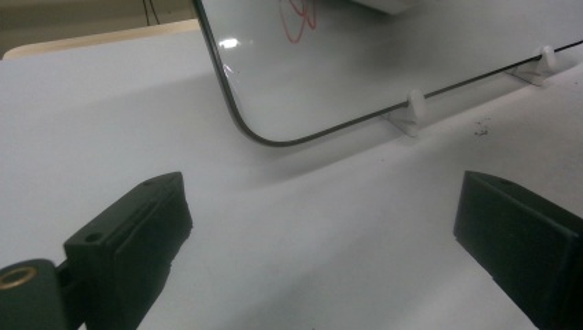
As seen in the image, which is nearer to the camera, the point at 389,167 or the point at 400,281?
the point at 400,281

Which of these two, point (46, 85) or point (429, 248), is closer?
point (429, 248)

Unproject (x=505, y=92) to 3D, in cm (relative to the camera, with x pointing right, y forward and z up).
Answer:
(20.6, 28.6, 7.0)

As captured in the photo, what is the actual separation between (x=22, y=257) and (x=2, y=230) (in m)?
0.028

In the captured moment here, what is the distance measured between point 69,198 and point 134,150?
5.2cm

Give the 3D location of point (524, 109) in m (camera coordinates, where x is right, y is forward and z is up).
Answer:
(0.211, 0.268, 0.051)

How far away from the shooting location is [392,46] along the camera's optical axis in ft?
0.703

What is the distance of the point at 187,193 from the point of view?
194 mm

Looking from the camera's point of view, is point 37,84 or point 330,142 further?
point 37,84

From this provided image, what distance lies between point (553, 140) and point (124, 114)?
0.351m

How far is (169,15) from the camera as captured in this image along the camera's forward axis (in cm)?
122.6

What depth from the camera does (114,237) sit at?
0.197ft

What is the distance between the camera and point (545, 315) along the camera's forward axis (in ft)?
0.214

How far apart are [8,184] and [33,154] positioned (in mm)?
29

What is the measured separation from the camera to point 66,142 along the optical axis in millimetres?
226

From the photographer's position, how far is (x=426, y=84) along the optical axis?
229 millimetres

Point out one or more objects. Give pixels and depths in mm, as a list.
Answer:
- board (385,62): 213 mm

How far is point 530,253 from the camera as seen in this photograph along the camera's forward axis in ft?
0.224
